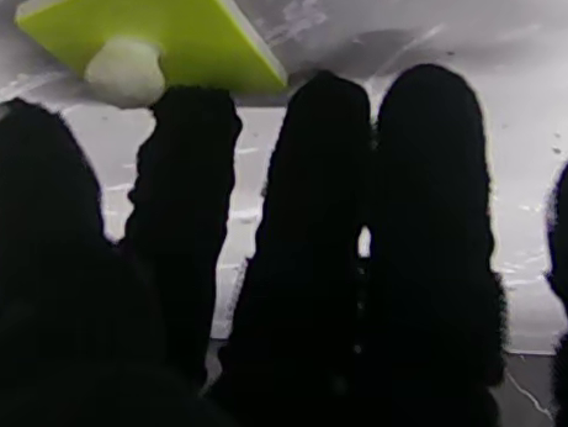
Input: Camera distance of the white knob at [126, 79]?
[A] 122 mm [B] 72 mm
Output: A
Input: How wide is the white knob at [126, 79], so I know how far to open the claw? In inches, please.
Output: 0.5 in
